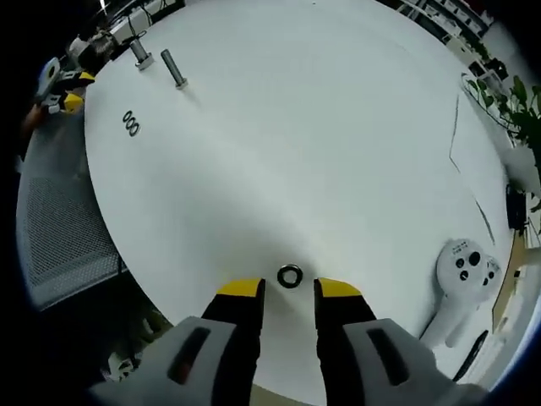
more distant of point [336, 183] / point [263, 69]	Point [263, 69]
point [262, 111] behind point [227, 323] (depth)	9.6 centimetres
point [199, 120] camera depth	15.3 centimetres
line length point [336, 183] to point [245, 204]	7.7 centimetres
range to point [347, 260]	13.4 centimetres
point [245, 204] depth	14.0 centimetres
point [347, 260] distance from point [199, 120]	19.1 centimetres
